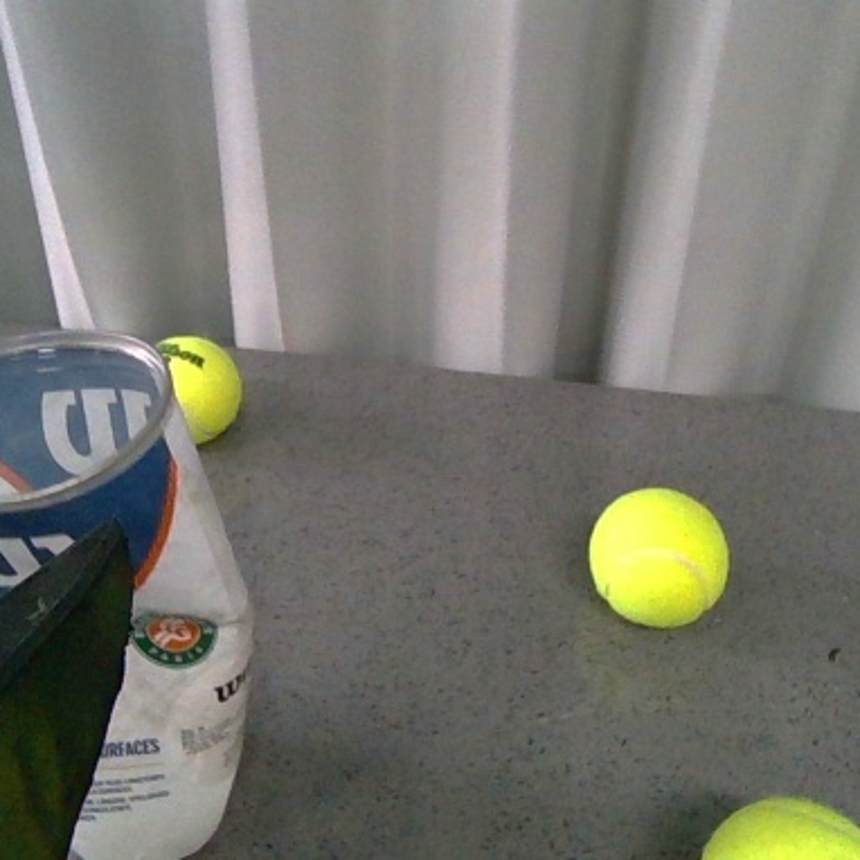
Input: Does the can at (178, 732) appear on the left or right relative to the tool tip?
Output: left
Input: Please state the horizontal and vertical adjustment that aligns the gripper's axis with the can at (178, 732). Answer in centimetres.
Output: It's 8.0 cm left and 16.3 cm down in the gripper's frame.
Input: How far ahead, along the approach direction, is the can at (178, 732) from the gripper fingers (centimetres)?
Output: 9.8 cm ahead.
